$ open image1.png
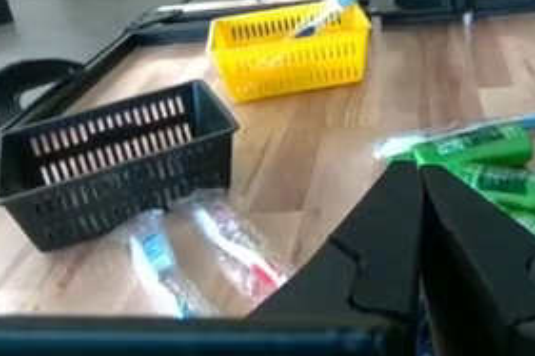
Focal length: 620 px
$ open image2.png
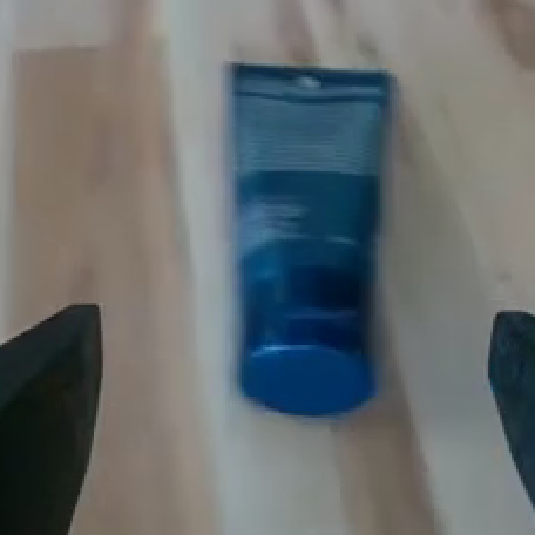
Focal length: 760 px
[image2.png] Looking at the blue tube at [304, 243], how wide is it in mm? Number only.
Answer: 31
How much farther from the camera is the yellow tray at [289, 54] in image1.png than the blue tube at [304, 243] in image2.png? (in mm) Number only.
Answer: 411
